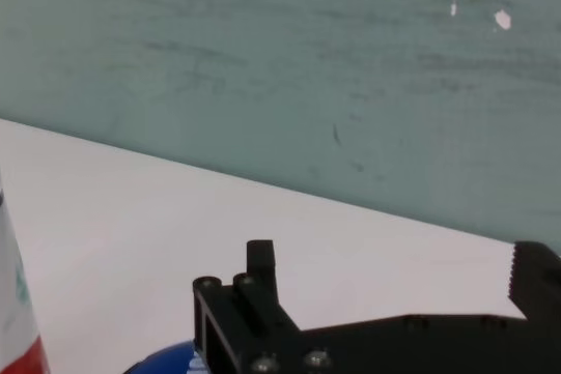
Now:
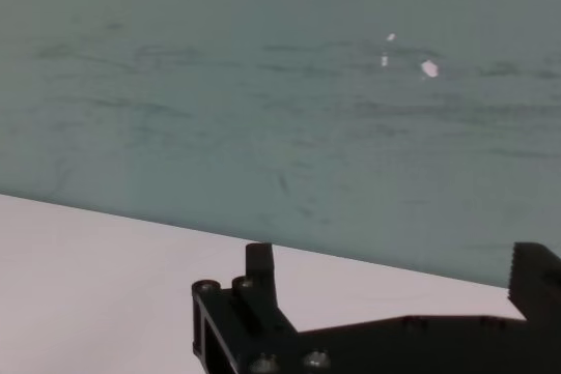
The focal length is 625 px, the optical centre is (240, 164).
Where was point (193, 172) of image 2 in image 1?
[243, 121]
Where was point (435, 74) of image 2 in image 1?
[508, 25]
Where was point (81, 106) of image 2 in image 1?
[133, 48]
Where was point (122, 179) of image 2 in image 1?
[172, 125]
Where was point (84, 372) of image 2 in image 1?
[127, 314]
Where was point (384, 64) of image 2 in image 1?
[453, 13]
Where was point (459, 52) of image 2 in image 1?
[538, 2]
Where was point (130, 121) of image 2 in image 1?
[181, 66]
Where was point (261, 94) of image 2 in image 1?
[318, 42]
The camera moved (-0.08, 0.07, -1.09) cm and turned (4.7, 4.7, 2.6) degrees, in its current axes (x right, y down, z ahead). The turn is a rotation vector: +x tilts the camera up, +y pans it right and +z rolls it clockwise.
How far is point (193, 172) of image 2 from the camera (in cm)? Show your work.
Match in image 1: (243, 121)
Lens distortion: small
Corrected for the turn = (243, 121) rotated by (-4.7, -4.7, -2.6) degrees = (191, 173)
Disparity in x = 191 - 193 = -2 px, too small to triangulate
Depth by eye: about 48.5 cm
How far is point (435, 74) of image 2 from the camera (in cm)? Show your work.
Match in image 1: (508, 25)
Lens distortion: small
Corrected for the turn = (508, 25) rotated by (-4.7, -4.7, -2.6) degrees = (441, 71)
Disparity in x = 441 - 435 = 6 px, too small to triangulate
Depth by eye: about 34.4 cm
